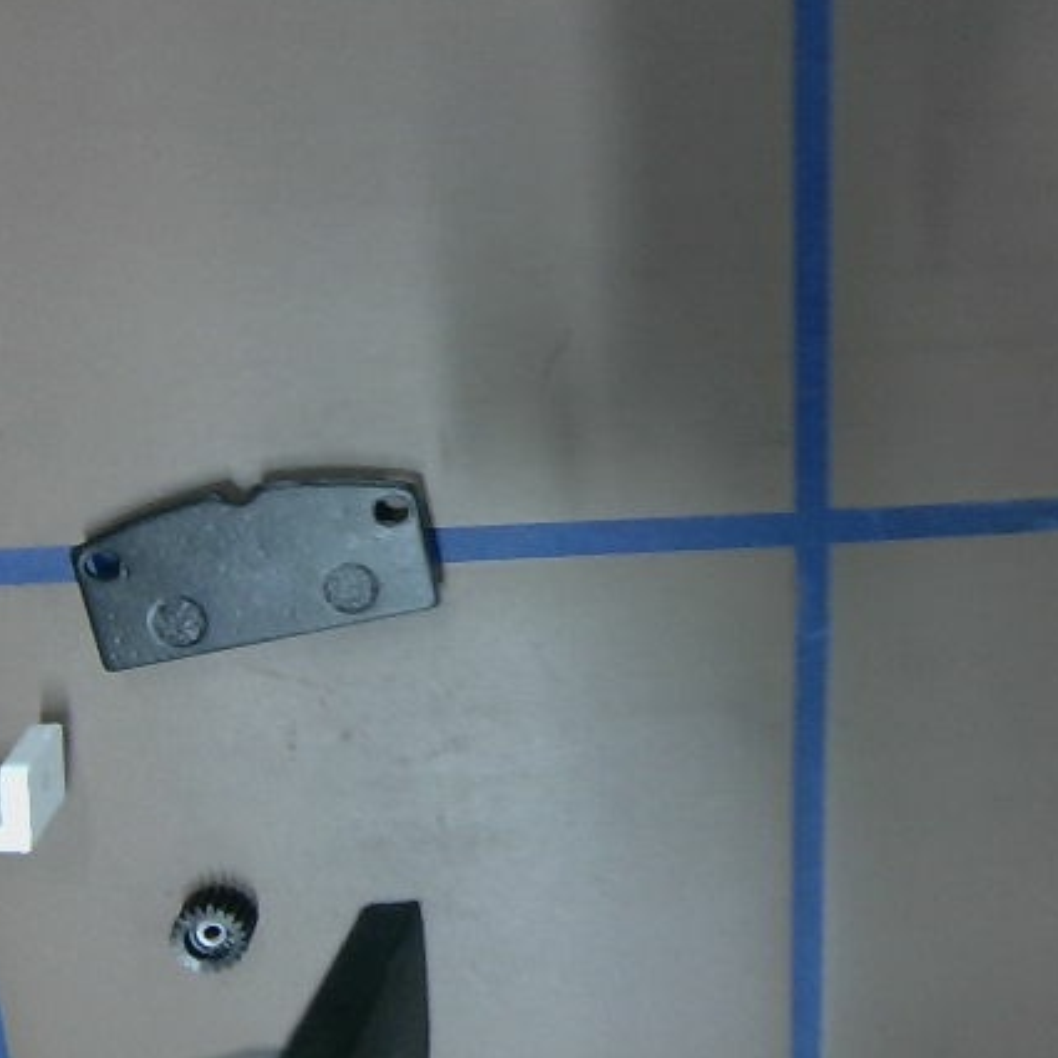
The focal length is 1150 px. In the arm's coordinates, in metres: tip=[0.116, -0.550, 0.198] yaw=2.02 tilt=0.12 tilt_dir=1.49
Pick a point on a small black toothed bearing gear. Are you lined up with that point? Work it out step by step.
Small black toothed bearing gear: pixel (212, 927)
Going straight down, the gripper lands at: (664, 605)
Offset right in the picture ≈ -0.133 m
Offset up in the picture ≈ -0.090 m
Picture right, in the arm's axes = (cos(yaw), sin(yaw)) = (cos(2.02), sin(2.02)) = (-0.434, 0.901)
Picture up, in the arm's axes = (-sin(yaw), cos(yaw)) = (-0.901, -0.434)
Move = offset right × picture right + offset up × picture up = -0.133 × (-0.434, 0.901) + (-0.090) × (-0.901, -0.434) = (0.139, -0.081) m
Target = tip + move = (0.116, -0.550) + (0.139, -0.081) = (0.255, -0.631) m
Length of the move = √(0.139² + (-0.081)²) = 0.161 m
Lined up (within 0.02 m)? 0.161 ≥ 0.02, so no
